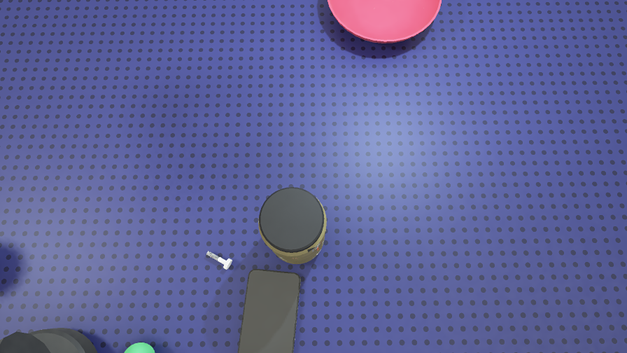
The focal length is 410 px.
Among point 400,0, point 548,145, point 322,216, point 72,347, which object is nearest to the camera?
point 322,216

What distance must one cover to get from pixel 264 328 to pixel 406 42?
1.596 ft

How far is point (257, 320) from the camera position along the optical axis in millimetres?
542

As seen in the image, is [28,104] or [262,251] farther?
[28,104]

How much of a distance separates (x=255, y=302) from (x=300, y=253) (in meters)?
0.14

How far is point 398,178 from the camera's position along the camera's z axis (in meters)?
0.60

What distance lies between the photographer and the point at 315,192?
59.9cm

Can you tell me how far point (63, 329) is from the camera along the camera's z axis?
0.53m

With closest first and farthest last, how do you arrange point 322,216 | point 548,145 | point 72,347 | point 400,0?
1. point 322,216
2. point 72,347
3. point 548,145
4. point 400,0

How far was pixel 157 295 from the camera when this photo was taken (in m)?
0.56

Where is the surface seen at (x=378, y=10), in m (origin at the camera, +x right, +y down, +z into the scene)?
(0.107, -0.275, 0.681)

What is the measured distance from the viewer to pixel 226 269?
1.836ft

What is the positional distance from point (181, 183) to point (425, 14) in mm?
464

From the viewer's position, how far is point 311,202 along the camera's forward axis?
448 millimetres

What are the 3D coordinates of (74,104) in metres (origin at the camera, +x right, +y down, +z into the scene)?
(-0.372, -0.113, 0.640)

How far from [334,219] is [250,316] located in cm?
17.3

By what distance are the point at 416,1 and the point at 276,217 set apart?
1.505ft

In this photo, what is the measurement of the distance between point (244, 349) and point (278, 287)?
88 millimetres

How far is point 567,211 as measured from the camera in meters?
0.59

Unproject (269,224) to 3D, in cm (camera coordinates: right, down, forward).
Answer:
(-4.7, 5.2, 44.2)

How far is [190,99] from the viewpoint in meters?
0.64

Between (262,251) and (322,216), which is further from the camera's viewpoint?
(262,251)

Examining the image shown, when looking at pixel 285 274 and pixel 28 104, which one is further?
pixel 28 104
